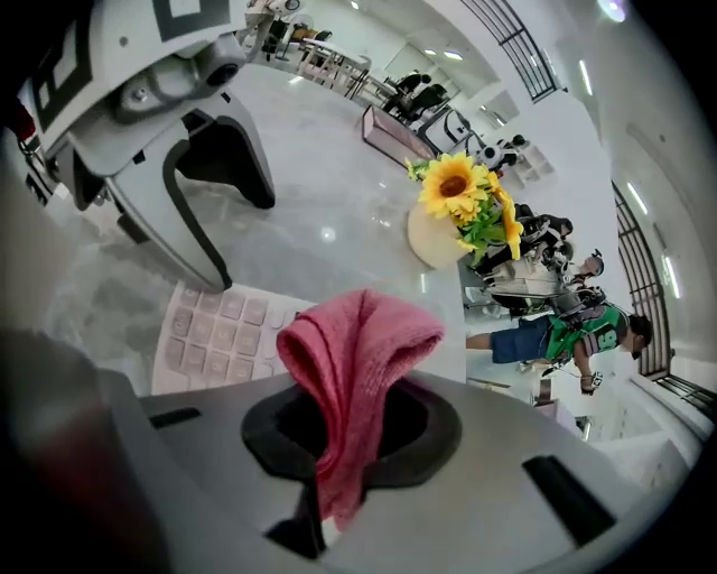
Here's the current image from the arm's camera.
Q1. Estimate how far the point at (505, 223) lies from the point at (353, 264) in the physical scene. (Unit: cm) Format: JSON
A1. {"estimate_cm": 20.1}

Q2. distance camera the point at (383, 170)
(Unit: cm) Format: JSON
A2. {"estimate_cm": 29.6}

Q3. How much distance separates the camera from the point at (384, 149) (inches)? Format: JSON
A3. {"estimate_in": 12.4}

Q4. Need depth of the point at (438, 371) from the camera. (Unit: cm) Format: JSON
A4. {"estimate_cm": 22.6}

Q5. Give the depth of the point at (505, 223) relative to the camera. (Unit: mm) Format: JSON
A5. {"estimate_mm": 165}

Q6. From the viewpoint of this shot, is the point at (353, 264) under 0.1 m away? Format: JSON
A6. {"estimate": false}

